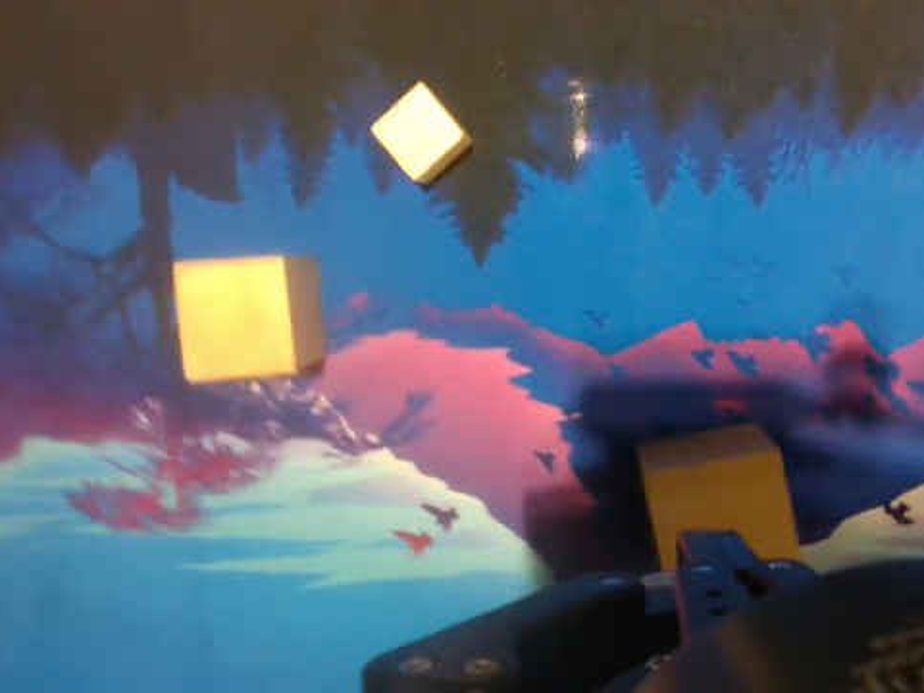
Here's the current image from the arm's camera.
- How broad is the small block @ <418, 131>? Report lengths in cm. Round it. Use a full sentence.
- The small block @ <418, 131> measures 3 centimetres across.
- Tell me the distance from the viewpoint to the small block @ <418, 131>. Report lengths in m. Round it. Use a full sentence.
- Along the camera's viewing axis, the small block @ <418, 131> is 0.39 metres out.
